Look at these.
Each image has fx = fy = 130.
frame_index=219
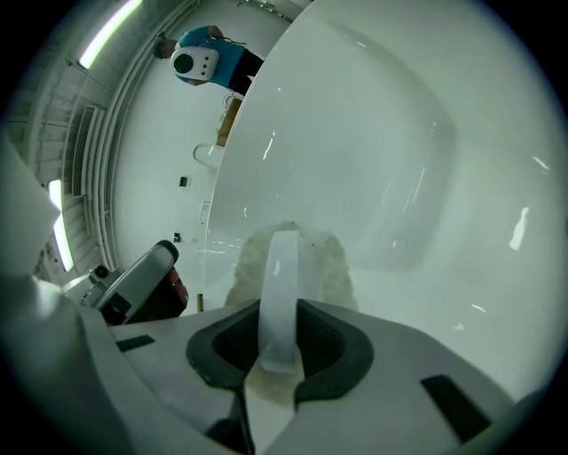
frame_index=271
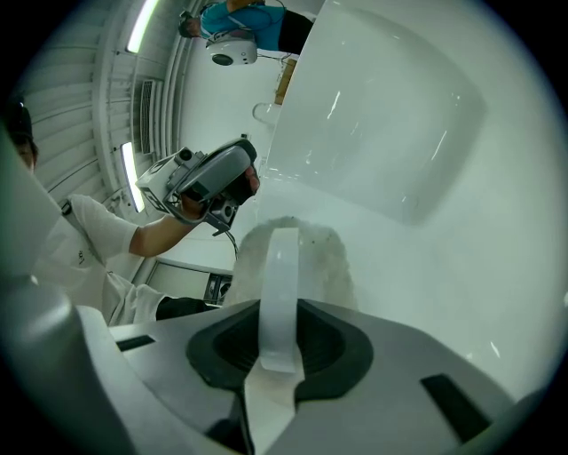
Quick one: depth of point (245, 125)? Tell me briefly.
That's 2.04 metres.
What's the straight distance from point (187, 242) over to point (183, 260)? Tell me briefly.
I get 0.43 metres.
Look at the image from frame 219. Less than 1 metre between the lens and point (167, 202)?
no
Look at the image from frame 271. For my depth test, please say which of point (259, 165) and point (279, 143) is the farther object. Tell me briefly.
point (259, 165)
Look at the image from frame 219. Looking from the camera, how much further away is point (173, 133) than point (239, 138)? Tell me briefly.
My estimate is 1.31 metres.
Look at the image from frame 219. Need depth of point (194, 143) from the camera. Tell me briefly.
Around 1.75 metres.
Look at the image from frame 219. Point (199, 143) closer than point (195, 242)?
yes
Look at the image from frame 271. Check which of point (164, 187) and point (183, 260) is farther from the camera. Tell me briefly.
The more distant is point (183, 260).
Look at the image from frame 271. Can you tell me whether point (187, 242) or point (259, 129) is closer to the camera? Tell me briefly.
It's point (259, 129).
